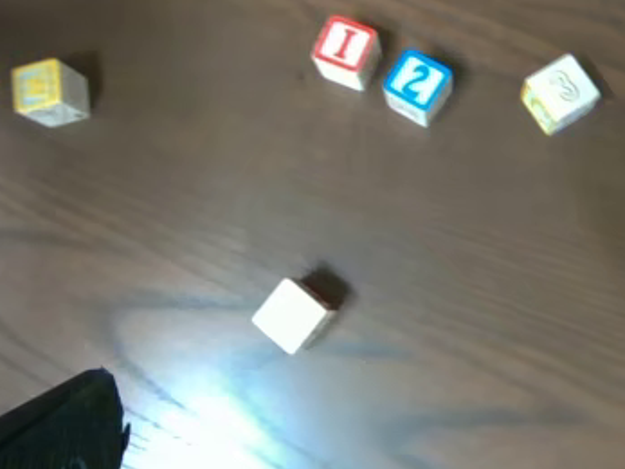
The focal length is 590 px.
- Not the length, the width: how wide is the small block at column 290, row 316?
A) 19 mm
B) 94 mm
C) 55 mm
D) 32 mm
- D)
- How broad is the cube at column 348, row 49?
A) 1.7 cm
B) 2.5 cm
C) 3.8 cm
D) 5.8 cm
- C)
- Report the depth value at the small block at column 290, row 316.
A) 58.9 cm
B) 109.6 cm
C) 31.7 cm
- C)
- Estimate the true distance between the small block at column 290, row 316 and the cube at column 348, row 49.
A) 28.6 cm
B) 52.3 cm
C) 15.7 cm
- C)
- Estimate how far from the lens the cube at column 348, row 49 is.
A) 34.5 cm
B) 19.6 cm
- A)
